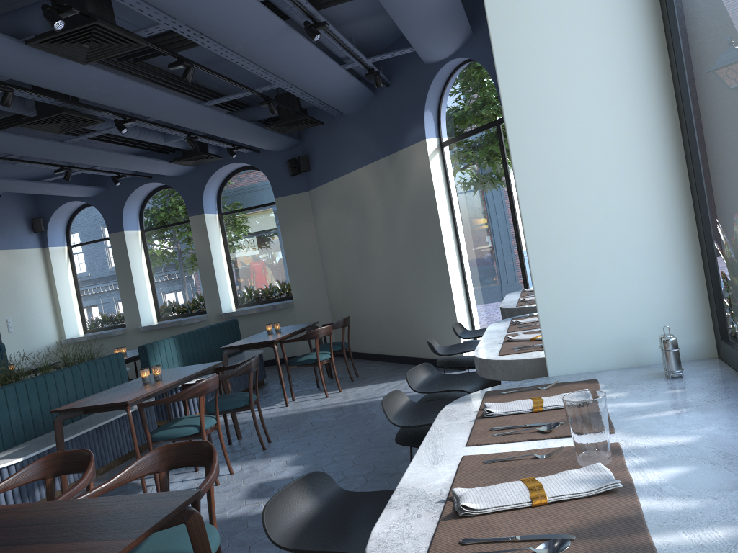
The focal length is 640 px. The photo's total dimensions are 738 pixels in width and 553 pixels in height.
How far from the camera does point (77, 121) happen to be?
672 cm

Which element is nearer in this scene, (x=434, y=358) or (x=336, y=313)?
(x=434, y=358)

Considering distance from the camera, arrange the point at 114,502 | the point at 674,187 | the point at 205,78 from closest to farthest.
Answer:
the point at 674,187
the point at 114,502
the point at 205,78

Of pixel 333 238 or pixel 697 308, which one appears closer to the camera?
pixel 697 308

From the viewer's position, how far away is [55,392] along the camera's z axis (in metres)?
5.73

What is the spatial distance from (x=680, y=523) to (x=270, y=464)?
4.41m

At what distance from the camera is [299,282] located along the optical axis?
1031cm

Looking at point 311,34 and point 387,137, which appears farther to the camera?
point 387,137

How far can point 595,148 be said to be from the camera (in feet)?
6.20

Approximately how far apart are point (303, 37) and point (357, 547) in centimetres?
491

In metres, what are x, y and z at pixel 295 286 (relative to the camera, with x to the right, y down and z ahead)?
(-1.19, 0.16, 10.33)

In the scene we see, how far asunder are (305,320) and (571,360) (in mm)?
8541

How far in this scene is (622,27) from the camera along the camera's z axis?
6.06 ft

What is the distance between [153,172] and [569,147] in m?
9.11

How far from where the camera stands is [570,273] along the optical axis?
1.94 meters

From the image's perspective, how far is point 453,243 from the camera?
24.2 ft

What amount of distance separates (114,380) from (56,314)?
19.6ft

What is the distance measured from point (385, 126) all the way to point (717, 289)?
648cm

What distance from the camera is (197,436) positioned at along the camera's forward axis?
4734 mm

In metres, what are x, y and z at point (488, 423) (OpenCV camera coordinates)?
(0.30, 0.36, 1.58)

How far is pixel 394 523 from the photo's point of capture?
3.60 ft

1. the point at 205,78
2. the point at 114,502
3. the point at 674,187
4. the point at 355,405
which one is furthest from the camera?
the point at 205,78

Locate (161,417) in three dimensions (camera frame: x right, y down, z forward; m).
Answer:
(-2.32, 1.58, 7.14)
